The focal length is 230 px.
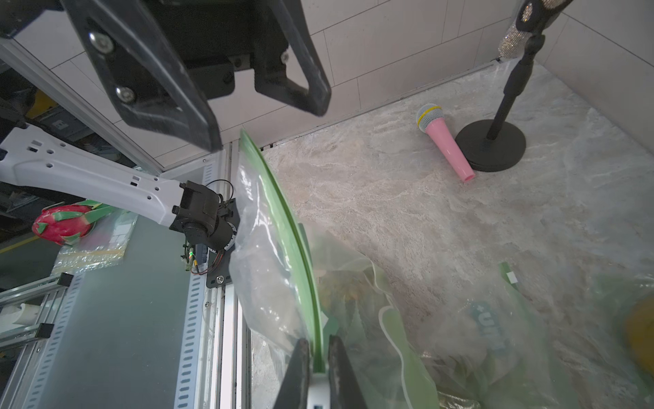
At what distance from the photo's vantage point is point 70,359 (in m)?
0.508

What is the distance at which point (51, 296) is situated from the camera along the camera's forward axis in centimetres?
62.0

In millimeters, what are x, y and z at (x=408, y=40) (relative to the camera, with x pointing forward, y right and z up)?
(553, 220, 396)

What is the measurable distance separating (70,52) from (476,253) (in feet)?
2.861

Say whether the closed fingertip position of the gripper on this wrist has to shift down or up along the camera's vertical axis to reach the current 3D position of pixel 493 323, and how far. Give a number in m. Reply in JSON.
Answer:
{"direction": "down", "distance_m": 0.091}

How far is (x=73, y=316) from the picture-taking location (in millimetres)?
562

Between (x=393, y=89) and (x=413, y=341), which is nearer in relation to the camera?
(x=413, y=341)

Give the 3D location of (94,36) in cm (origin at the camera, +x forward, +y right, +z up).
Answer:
(10.1, -9.7, 7.4)

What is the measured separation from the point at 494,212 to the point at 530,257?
8.1 centimetres

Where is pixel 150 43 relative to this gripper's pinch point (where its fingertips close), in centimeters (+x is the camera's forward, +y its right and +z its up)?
(-0.4, -6.7, 11.5)

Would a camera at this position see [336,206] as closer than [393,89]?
Yes

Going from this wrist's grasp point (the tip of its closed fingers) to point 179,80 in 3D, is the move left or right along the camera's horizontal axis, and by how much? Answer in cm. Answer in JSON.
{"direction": "left", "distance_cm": 5.7}

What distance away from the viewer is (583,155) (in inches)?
15.63

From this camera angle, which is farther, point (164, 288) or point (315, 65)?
point (164, 288)

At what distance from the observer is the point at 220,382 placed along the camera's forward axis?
1.302 feet

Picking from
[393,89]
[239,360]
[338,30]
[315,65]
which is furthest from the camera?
[393,89]

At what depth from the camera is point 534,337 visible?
307mm

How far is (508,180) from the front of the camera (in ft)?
1.356

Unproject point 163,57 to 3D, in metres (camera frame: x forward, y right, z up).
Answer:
(0.092, -0.061, 0.059)

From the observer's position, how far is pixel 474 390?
0.300m

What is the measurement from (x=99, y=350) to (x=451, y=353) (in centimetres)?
69.0

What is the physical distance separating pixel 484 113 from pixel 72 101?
0.938m

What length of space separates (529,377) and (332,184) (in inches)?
16.52

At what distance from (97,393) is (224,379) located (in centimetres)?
28.9

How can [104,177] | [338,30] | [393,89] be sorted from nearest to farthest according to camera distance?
[104,177], [338,30], [393,89]

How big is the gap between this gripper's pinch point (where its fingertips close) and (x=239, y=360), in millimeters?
385

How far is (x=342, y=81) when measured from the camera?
0.608 meters
